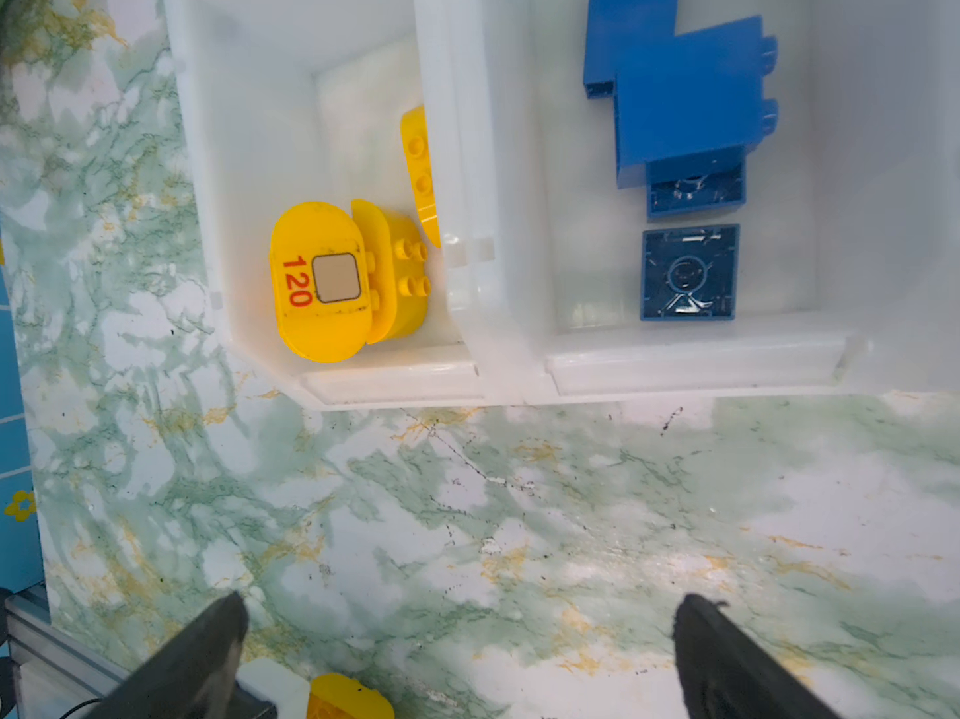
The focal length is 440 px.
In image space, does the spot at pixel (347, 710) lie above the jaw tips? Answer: no
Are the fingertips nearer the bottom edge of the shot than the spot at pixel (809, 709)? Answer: no
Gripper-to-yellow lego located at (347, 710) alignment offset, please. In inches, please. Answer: left 2.5 in, then down 8.3 in
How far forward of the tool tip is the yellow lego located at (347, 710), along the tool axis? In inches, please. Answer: roughly 3.7 in
